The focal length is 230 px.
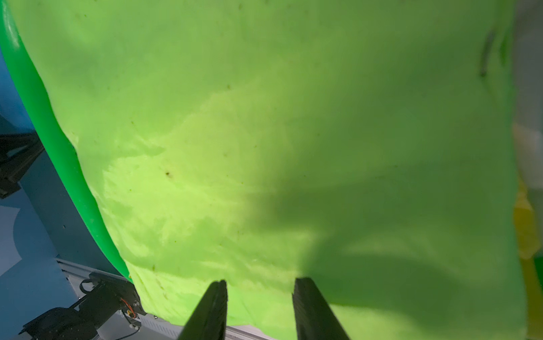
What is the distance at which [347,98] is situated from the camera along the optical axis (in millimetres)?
73

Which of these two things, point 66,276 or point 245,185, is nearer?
point 245,185

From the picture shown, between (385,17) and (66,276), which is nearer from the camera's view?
(385,17)

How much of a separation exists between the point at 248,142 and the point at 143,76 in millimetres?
51

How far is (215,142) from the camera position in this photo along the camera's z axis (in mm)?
88

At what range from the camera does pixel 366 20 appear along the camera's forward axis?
6.5 cm

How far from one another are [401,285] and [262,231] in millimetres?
55

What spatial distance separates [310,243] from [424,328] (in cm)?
4.9

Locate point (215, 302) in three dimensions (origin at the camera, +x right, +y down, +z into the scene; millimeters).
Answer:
(-20, 43, 76)

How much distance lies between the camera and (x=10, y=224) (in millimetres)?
529

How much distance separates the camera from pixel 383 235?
0.276ft

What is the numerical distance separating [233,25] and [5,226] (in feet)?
2.717

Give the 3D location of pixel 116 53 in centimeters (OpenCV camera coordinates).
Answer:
(-6.4, -4.5, 8.9)

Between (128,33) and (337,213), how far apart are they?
0.104 meters

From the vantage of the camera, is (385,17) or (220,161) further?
(220,161)

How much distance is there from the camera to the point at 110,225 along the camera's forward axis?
0.142m

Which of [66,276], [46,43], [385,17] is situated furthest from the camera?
[66,276]

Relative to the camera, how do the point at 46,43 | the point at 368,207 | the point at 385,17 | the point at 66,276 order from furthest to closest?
the point at 66,276
the point at 46,43
the point at 368,207
the point at 385,17

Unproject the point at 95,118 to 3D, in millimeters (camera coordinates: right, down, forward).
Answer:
(-89, -24, 107)

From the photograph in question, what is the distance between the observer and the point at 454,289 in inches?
3.16

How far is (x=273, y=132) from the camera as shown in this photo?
3.22 inches

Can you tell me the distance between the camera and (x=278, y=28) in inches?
2.70

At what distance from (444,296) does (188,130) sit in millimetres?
108
